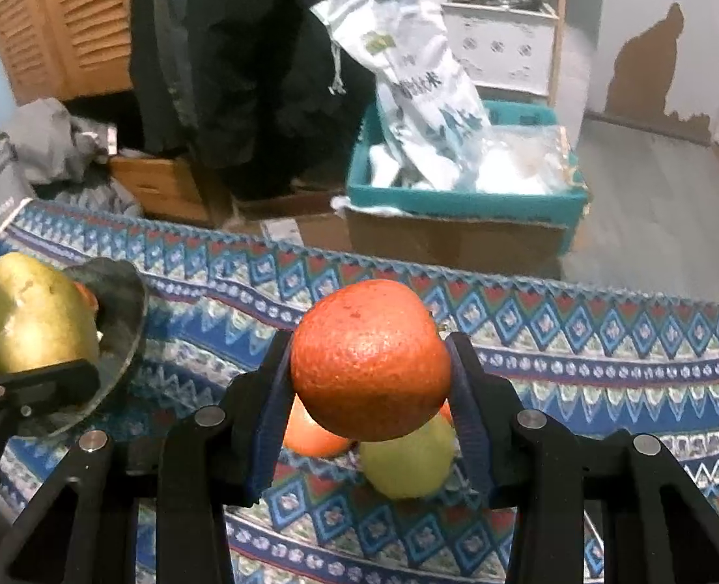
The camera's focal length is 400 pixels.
When you look at this photo, can you tell me which of the two, the spot at pixel (126,132) or the spot at pixel (258,535), is positioned farther away from the camera that took it?
the spot at pixel (126,132)

I'd like to know the distance between the spot at pixel (484,53) and the spot at pixel (258,535). Measure in cm. Roughly is fine. Spell it out.
seventy-eight centimetres

Which of the spot at pixel (221,43) and the spot at pixel (484,53) is the camera farther from?
the spot at pixel (484,53)

Which is at less depth: the spot at pixel (452,301) or the spot at pixel (39,323)?
the spot at pixel (39,323)

From this vantage point, how far off is the spot at pixel (547,150) in cm? Roughly is fine. Spell it out.
forty-eight centimetres

what's the real distance the spot at pixel (452,301) to the spot at pixel (221,43)
Measure in cm. Roughly is fine. Spell it out.
fifty centimetres

